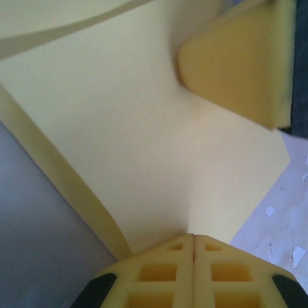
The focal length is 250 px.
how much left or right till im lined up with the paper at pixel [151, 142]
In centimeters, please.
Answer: For the paper at pixel [151, 142]: 1.4 centimeters left.
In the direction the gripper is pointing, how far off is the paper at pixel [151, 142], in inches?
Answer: 0.3 inches more.
